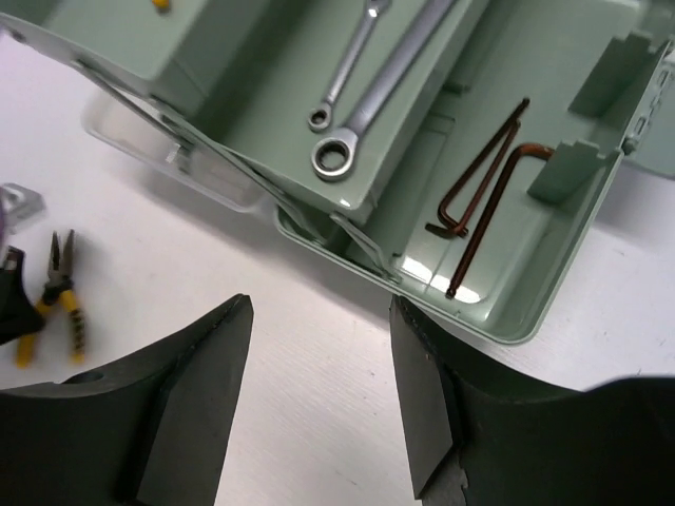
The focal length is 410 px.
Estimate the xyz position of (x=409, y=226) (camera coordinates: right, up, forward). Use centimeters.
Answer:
(7.2, 3.3, 41.2)

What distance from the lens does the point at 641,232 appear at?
0.380 metres

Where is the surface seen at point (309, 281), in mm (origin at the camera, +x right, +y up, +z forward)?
(-29, -23, 428)

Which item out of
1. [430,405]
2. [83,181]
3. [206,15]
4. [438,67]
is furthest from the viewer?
[83,181]

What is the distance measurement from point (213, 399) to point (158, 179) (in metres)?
0.449

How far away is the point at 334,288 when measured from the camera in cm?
42.1

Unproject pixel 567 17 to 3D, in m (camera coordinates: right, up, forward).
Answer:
(0.247, 0.260, 0.439)

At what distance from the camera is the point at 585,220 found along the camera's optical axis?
285 mm

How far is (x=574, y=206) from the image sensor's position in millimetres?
332

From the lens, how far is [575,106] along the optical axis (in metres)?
0.409

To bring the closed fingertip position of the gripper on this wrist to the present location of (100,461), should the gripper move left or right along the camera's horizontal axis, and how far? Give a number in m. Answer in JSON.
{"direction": "left", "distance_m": 0.028}

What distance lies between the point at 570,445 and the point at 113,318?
50.2cm

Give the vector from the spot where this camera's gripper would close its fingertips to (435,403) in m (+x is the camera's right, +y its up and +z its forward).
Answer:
(0.027, -0.013, -0.064)

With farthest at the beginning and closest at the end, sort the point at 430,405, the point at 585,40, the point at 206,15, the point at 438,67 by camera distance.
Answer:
the point at 585,40 → the point at 438,67 → the point at 206,15 → the point at 430,405

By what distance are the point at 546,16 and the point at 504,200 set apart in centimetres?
21.9

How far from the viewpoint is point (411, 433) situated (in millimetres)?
113

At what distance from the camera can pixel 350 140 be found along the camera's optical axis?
30.6 cm

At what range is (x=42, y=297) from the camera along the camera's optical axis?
47.7cm

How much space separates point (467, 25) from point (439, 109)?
12.1 cm

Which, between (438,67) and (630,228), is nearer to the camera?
(438,67)

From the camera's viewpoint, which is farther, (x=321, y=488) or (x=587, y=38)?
(x=587, y=38)

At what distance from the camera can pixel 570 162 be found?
327 millimetres

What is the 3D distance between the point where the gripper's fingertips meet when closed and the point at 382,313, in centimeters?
26.4

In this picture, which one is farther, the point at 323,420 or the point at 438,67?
the point at 323,420

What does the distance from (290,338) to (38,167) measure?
1.367 feet

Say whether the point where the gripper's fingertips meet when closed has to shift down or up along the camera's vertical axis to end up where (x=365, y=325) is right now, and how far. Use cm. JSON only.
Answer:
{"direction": "down", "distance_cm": 4.8}

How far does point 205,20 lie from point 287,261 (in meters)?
0.243
